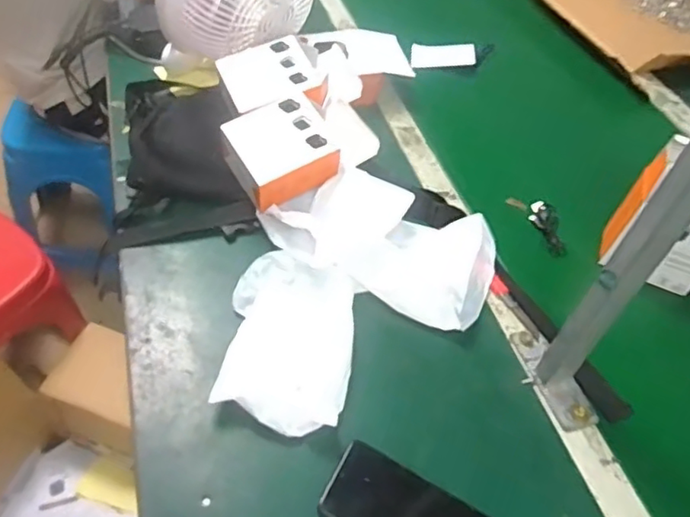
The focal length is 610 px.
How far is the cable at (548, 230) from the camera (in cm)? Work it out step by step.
Opposite edges: (530, 203), (564, 254)
True size ≈ 7.7 cm
Size in the image = √((564 - 530)² + (254 - 203)²) = 61 px
Depth = focal length × true size / size in the image = 610 × 7.7 / 61 = 77.0 cm
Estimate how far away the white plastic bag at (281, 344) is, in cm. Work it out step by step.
Opposite edges: (309, 265), (269, 429)
True size ≈ 17.1 cm
Size in the image = √((309 - 269)² + (429 - 265)²) = 169 px
Depth = focal length × true size / size in the image = 610 × 17.1 / 169 = 61.7 cm
